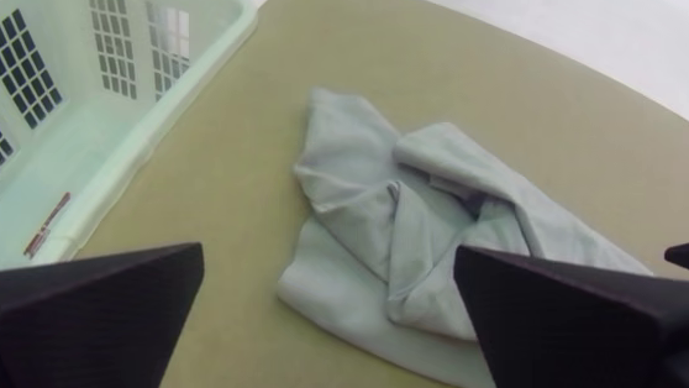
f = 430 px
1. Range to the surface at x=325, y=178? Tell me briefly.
30.6 cm, roughly.
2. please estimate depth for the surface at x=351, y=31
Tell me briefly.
Somewhere near 44.7 cm.
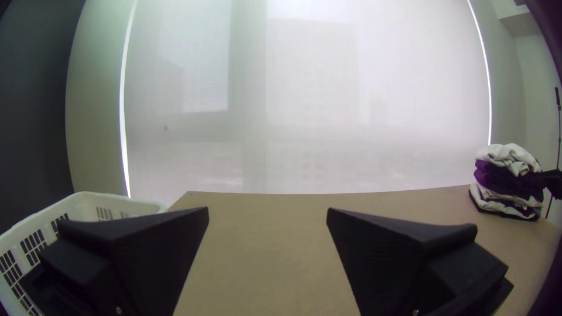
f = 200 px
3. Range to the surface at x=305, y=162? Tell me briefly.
66.2 cm, roughly.
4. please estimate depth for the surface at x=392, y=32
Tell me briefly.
Somewhere near 53.1 cm.
